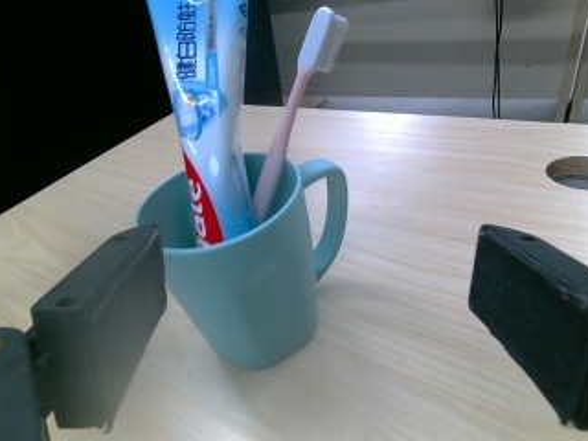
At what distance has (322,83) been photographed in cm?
164.0

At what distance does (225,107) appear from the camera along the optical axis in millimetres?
177

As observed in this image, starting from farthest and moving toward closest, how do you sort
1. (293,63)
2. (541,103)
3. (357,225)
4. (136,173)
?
(293,63) > (541,103) > (136,173) > (357,225)

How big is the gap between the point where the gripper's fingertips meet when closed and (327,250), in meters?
0.15

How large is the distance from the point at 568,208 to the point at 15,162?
0.96m

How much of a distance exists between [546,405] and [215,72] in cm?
21.3

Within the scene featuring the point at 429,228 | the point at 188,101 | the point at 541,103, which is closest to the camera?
the point at 188,101

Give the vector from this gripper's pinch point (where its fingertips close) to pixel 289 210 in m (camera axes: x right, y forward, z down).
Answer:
(-0.008, 0.063, -0.011)

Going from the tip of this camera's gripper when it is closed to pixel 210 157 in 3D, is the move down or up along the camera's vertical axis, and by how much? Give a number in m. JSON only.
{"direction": "up", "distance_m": 0.036}

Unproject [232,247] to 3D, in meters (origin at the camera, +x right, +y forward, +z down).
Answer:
(-0.026, 0.166, 0.011)

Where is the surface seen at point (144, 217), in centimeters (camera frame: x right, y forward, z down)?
(-7.9, 20.7, -0.2)

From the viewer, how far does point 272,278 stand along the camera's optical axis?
18.5 cm

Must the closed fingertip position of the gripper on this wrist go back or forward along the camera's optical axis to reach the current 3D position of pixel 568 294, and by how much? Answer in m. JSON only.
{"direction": "back", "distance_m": 0.044}

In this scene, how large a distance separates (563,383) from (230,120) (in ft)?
0.50

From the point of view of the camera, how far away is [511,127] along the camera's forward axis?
39.1 centimetres

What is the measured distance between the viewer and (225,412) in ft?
0.70

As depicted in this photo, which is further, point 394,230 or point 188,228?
point 394,230

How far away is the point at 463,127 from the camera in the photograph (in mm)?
410

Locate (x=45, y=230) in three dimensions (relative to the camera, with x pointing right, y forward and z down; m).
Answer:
(-0.266, 0.416, 0.011)

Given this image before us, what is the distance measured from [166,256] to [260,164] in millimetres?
81

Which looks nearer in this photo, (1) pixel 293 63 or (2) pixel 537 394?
(2) pixel 537 394

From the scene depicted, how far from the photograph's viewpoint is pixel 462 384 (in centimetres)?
20.2

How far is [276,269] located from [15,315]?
10.17 inches

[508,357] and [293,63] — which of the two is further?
[293,63]

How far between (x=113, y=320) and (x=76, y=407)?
0.050 feet

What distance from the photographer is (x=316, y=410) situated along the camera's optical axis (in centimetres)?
20.6

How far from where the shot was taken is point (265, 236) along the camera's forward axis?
0.17m
